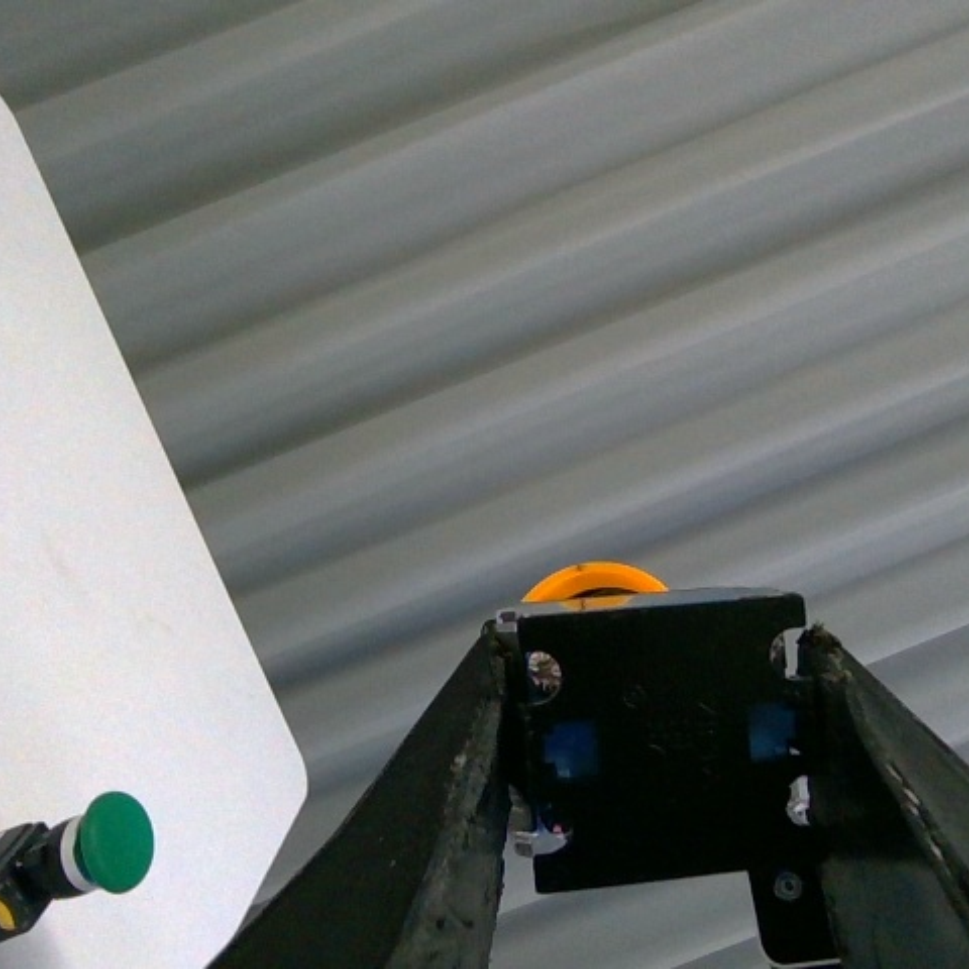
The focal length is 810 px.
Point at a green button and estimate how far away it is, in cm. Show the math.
Position in the image: (85, 846)
Endpoints: (114, 792), (114, 893)
Size in the image = 893 - 792 = 101 px
Physical size ~ 3.9 cm
Depth = focal length * physical size / size in the image = 810 * 3.9 / 101 = 31.3 cm
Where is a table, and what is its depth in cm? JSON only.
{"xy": [49, 507], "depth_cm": 50.4}
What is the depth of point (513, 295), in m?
0.848
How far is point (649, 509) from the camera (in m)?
0.878
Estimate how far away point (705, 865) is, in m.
0.088
